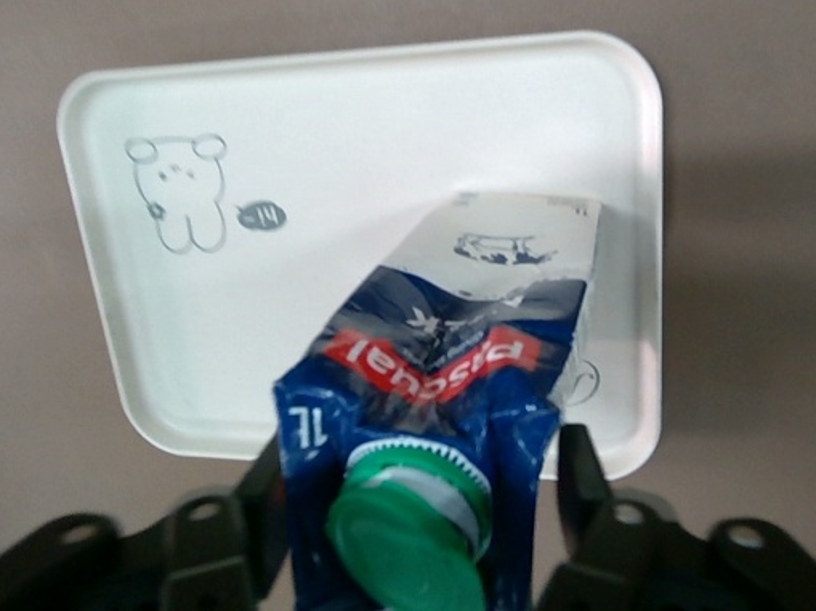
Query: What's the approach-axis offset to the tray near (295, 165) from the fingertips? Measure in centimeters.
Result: 16.2 cm
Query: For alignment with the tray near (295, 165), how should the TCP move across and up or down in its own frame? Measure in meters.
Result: 0.081 m left, then 0.073 m up
